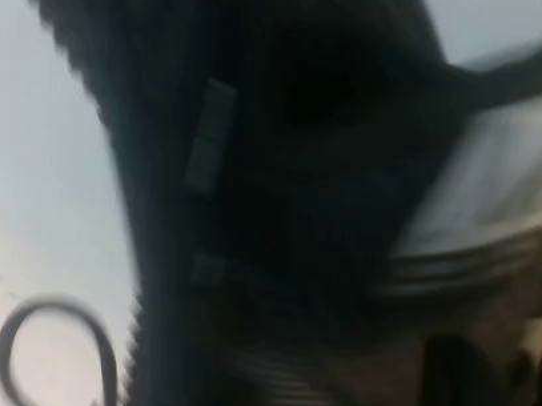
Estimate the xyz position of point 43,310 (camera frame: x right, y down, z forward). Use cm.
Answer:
(-10.3, 4.9, 35.3)

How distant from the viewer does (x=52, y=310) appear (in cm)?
35.3

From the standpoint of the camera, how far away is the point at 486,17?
0.427 meters

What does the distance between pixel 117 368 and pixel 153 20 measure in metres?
0.228

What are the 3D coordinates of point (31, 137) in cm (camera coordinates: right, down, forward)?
(-11.2, -3.1, 37.0)

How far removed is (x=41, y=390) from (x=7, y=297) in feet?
0.147

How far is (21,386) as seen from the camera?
343 mm

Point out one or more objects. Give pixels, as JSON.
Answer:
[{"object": "shoe", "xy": [278, 176]}]

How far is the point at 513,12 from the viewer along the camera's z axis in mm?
431

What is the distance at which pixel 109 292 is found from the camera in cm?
36.0

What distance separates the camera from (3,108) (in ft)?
1.218

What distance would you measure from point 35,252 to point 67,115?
0.068 metres

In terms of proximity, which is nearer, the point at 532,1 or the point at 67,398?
the point at 67,398

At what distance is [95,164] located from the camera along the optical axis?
37.3 centimetres

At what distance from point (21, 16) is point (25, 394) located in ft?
0.589

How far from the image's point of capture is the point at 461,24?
424 millimetres
